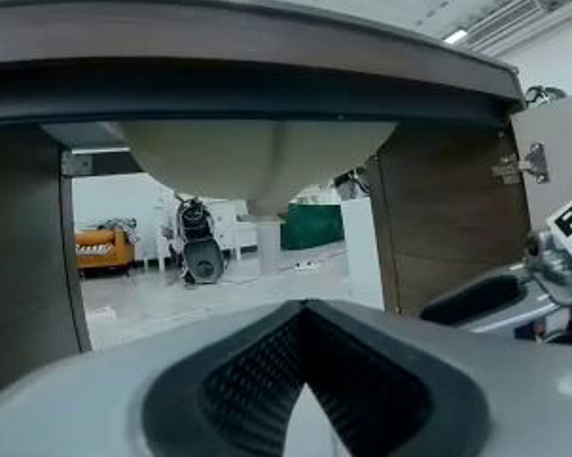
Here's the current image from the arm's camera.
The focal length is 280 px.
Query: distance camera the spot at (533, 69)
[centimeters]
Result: It's roughly 295.6 cm from the lens.
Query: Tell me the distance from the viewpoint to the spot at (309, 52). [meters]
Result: Maybe 0.214 m.
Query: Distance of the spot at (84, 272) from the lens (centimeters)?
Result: About 303.6 cm from the camera.
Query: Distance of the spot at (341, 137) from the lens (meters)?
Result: The depth is 0.359 m.
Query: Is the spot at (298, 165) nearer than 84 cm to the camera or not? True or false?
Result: true
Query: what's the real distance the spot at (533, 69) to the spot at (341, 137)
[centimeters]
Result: Close to 490.4 cm.
